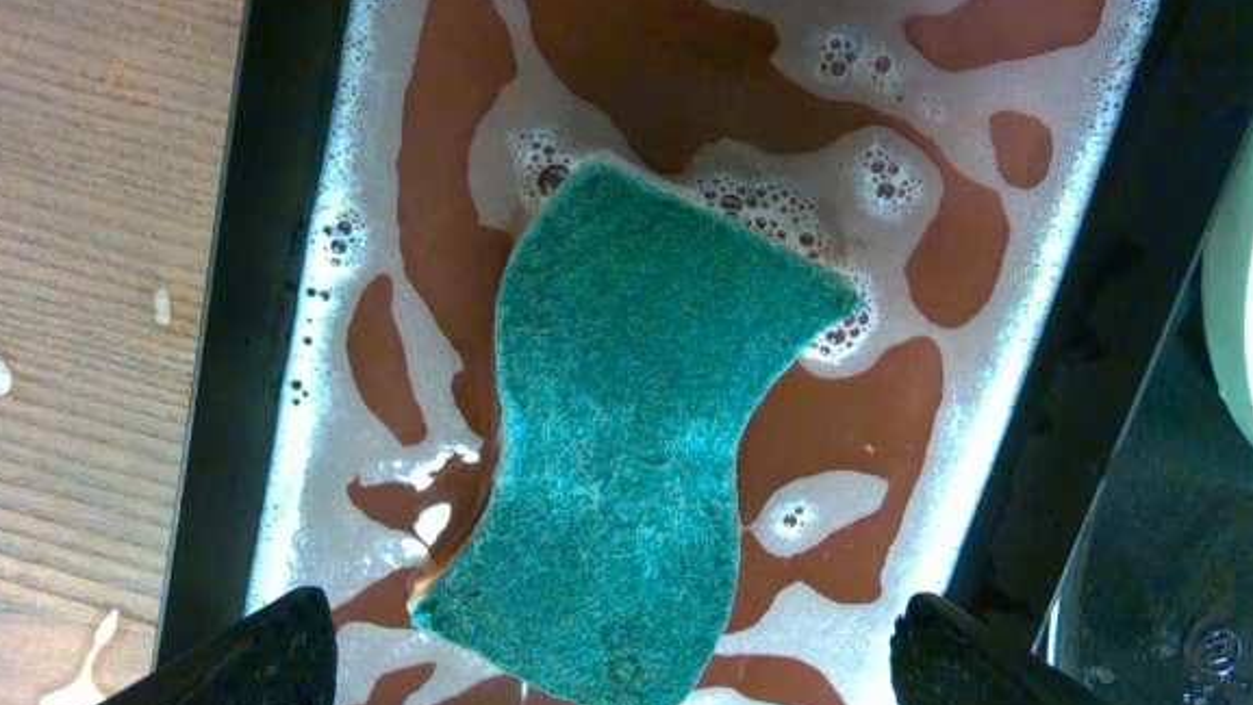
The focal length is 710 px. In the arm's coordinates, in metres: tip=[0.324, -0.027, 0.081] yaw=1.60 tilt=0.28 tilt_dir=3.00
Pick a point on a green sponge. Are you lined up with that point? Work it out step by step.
Green sponge: pixel (643, 443)
Spot straight below the gripper: (599, 481)
Error right in the image: about 0.009 m
Error up in the image: about 0.009 m
Image right, in the arm's axes = (cos(yaw), sin(yaw)) = (cos(1.60), sin(1.60)) = (-0.029, 1.000)
Image up, in the arm's axes = (-sin(yaw), cos(yaw)) = (-1.000, -0.029)
Move = error right * image right + error up * image up = 0.009 * (-0.029, 1.000) + 0.009 * (-1.000, -0.029) = (-0.009, 0.009) m
New position = tip + move = (0.324, -0.027) + (-0.009, 0.009) = (0.315, -0.018) m
Length of the move = sqrt((-0.009)^2 + 0.009^2) = 0.013 m
Lined up (within 0.02 m)? 0.013 < 0.02, so yes
